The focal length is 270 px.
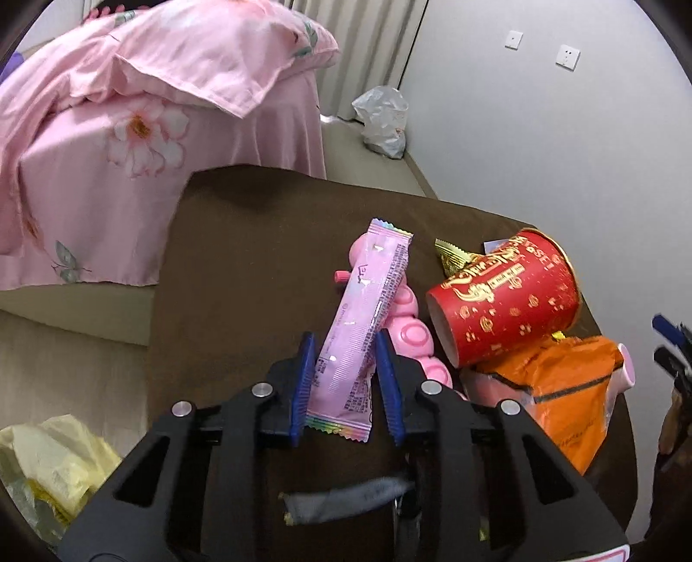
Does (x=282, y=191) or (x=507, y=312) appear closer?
(x=507, y=312)

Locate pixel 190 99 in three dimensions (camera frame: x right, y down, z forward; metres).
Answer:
(-0.114, -0.133, 0.142)

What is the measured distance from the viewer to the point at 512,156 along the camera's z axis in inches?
29.30

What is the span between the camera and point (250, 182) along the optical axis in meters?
0.209

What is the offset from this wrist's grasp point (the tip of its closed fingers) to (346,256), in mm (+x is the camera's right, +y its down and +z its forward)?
(3, -49, 55)

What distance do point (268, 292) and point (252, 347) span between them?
0.036 meters

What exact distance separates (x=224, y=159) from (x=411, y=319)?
0.705 ft

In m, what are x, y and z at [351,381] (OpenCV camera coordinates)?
(0.004, 0.048, 0.115)

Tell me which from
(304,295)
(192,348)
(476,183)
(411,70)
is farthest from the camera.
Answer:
(411,70)

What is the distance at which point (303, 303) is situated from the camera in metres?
0.154

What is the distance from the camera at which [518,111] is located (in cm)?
66.1

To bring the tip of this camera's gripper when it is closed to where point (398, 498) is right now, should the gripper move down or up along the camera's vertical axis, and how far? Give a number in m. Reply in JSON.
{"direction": "down", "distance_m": 0.064}

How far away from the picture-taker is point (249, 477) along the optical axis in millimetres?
44

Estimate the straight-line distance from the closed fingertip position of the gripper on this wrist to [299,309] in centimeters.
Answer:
3.5

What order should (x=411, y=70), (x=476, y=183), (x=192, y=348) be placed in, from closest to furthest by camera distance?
(x=192, y=348) → (x=476, y=183) → (x=411, y=70)

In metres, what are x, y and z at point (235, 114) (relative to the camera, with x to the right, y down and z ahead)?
(-0.068, -0.102, 0.135)

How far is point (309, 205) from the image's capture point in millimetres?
211

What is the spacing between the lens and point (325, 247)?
185 millimetres

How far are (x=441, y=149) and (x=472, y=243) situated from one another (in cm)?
117.1

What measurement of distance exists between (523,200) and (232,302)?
0.931m

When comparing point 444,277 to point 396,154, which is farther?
point 396,154

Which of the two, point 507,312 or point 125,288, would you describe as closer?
point 507,312

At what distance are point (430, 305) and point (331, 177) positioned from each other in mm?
1183

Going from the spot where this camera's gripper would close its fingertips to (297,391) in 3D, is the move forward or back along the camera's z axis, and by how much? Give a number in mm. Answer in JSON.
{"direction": "back", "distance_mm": 52}

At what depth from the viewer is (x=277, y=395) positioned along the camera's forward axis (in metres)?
0.075

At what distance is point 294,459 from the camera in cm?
10.0

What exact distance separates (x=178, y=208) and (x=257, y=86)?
10.9 cm
